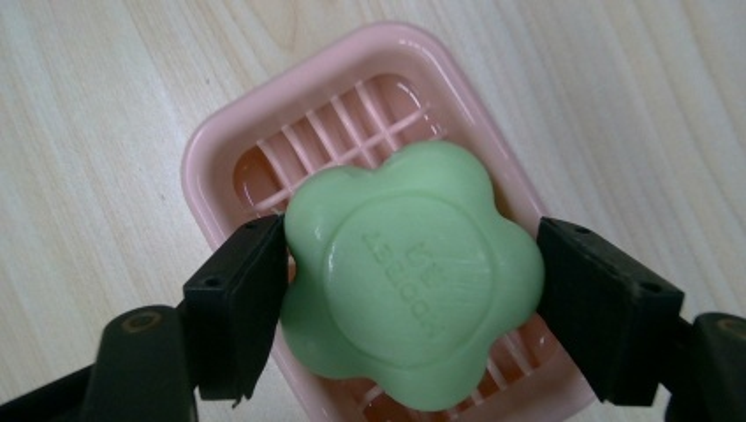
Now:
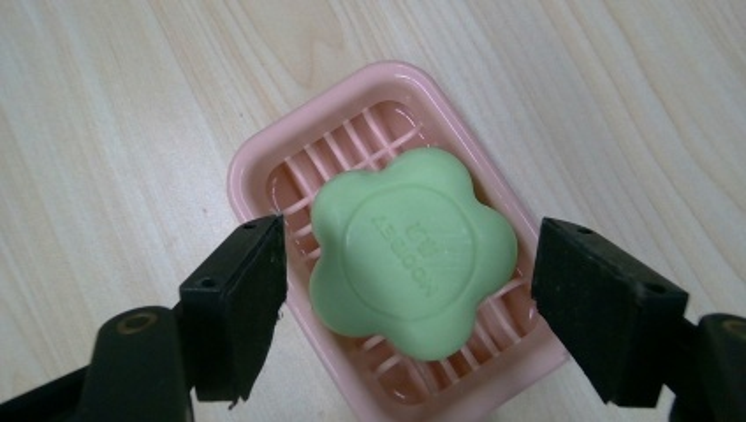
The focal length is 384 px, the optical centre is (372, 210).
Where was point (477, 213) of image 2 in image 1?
[499, 233]
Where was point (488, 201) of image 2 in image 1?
[509, 211]
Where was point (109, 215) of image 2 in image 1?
[47, 198]
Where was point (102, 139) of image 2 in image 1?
[35, 104]
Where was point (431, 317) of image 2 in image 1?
[434, 363]
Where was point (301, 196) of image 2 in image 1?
[278, 187]
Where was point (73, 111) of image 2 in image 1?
out of view
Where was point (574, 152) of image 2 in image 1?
[608, 145]
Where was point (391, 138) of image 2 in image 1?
[390, 119]
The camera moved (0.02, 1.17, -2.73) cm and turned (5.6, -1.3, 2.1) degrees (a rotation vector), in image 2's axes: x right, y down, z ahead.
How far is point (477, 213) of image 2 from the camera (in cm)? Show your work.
In image 1: (499, 233)
Lens distortion: small
Corrected for the turn = (499, 233) rotated by (-5.6, 1.3, -2.1) degrees = (512, 266)
Shift in y = 266 - 213 = 53 px
Pixels from centre = 266 - 210 = 56 px
Depth = (focal length * move down - pixels from centre * move ahead) / shift = (384 * 1.17 - 56 * (-2.73)) / 53 = (449.28 - (-152.88)) / 53 = 602.16 / 53 = 11.4 cm
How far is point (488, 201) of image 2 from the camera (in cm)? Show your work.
In image 1: (509, 211)
Lens distortion: small
Corrected for the turn = (509, 211) rotated by (-5.6, 1.3, -2.1) degrees = (520, 244)
Shift in y = 244 - 201 = 43 px
Pixels from centre = 244 - 210 = 34 px
Depth = (focal length * move down - pixels from centre * move ahead) / shift = (384 * 1.17 - 34 * (-2.73)) / 43 = (449.28 - (-92.82)) / 43 = 542.1 / 43 = 12.6 cm
